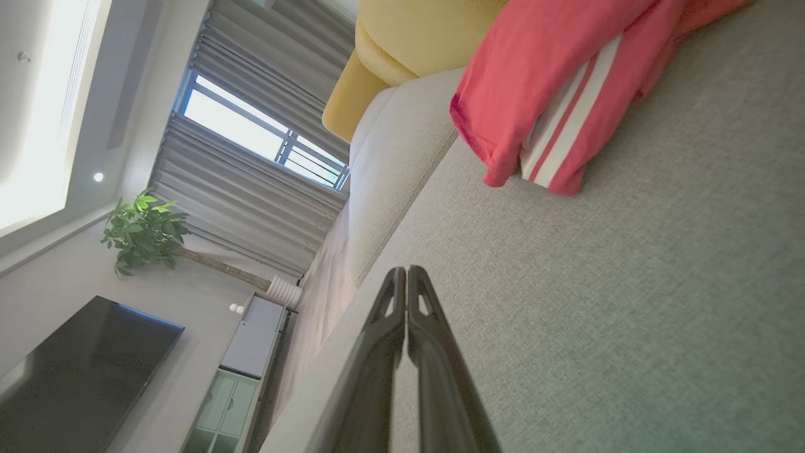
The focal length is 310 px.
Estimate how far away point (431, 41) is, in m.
0.778
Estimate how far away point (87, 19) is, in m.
2.156
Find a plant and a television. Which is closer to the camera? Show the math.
Plant: at (143, 231), depth ≈ 285.0 cm
Television: at (71, 389), depth ≈ 183.5 cm
Compare the depths: 183.5 < 285.0
Answer: television
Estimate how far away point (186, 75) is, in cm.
313.0
